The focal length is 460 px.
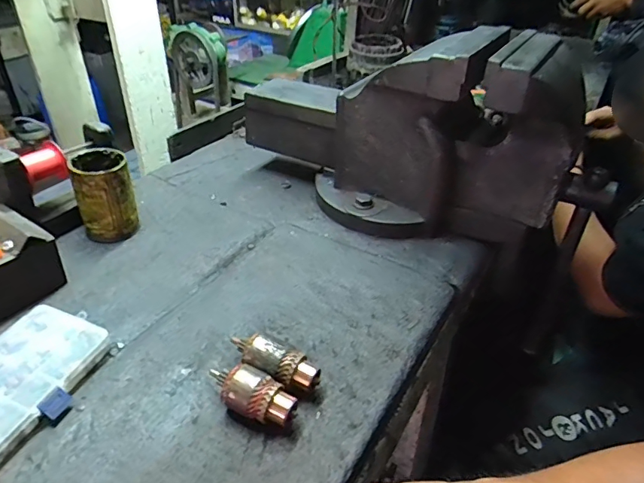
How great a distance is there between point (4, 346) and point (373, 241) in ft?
1.59

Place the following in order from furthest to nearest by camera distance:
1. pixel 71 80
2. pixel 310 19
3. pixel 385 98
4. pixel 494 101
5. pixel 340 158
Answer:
1. pixel 310 19
2. pixel 71 80
3. pixel 340 158
4. pixel 385 98
5. pixel 494 101

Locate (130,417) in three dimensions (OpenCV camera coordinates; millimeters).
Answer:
(-189, 173, 458)

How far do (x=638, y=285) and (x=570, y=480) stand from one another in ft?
1.62

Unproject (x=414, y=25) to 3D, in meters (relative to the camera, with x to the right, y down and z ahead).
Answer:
(0.321, -0.745, 1.604)

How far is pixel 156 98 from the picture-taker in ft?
3.19

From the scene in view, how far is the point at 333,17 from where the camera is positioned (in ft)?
4.07

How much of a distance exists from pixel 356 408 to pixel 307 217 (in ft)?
1.19

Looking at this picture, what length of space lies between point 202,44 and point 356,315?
83.1 centimetres

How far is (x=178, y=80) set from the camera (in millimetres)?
1218

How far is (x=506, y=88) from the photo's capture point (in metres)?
0.52

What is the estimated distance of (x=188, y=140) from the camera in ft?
3.05

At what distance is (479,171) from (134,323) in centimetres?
49.7

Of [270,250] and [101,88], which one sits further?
[101,88]

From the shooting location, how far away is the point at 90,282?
0.61 metres

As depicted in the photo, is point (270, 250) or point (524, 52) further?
point (270, 250)

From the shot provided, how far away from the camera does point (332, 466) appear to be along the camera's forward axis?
425 millimetres

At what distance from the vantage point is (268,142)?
0.84 meters

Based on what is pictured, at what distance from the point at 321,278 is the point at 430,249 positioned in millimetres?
174

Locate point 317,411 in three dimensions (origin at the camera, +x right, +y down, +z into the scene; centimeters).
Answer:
(-0.4, 17.4, 47.5)

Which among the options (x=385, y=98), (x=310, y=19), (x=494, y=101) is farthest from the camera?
(x=310, y=19)

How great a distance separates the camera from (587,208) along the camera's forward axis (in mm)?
636

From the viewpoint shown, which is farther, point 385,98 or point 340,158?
point 340,158
